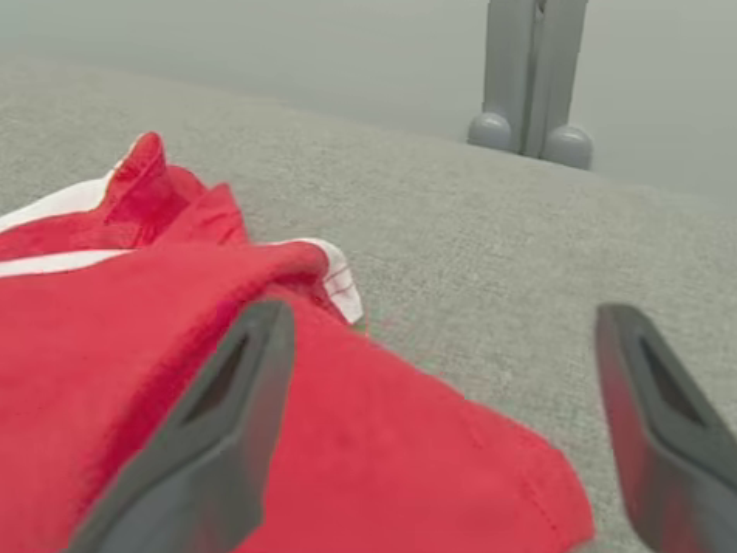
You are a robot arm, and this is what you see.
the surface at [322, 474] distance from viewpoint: 15.6 cm
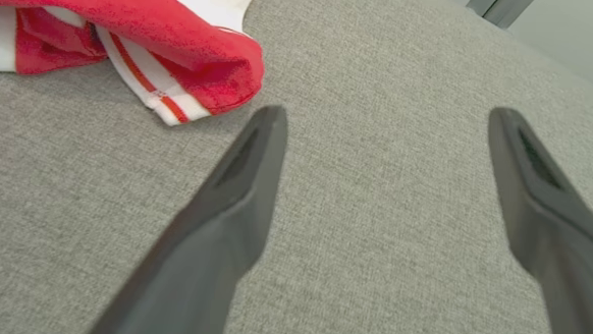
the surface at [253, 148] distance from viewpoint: 9.5 cm
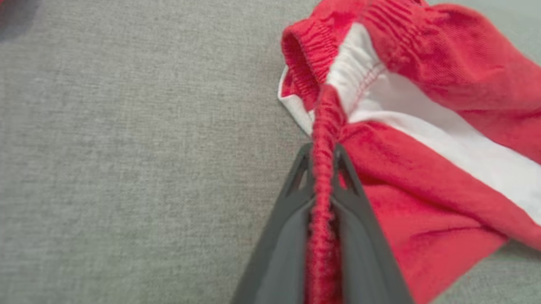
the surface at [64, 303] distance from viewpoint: 10.5 cm
